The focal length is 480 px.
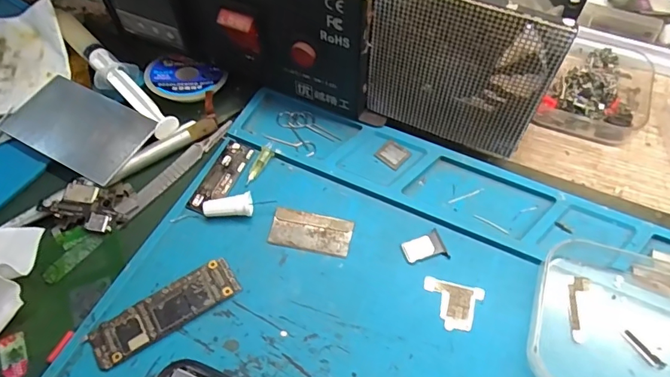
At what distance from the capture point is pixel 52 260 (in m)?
0.223

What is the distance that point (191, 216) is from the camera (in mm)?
233

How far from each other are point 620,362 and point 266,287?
0.150 meters

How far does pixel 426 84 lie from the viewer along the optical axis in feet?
0.739

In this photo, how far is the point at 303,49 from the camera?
8.79 inches

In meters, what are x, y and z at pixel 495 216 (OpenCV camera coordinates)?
(0.078, 0.014, 0.231)

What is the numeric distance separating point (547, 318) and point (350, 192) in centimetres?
10.4

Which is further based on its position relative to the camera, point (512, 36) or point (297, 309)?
point (297, 309)

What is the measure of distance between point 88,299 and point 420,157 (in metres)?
0.170

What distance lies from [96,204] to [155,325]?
7.0 cm

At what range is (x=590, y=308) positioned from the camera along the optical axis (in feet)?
0.658

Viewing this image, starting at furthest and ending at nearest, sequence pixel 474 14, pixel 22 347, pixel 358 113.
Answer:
pixel 358 113 > pixel 22 347 > pixel 474 14

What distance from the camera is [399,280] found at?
213 mm

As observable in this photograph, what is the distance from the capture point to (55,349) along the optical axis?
20.1 cm

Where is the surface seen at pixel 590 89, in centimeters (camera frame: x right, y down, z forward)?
(13.6, -5.3, 25.4)

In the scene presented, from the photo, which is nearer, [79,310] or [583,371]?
[583,371]

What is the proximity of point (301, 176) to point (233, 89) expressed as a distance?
0.072 m

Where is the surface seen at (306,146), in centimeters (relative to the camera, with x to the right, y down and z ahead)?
(-1.5, -2.2, 25.4)

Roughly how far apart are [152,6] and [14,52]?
0.344 ft

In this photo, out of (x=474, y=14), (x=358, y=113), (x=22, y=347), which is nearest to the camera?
(x=474, y=14)

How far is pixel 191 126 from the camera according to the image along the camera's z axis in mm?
256

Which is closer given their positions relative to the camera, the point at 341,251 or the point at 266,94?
the point at 341,251

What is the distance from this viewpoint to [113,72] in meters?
0.267
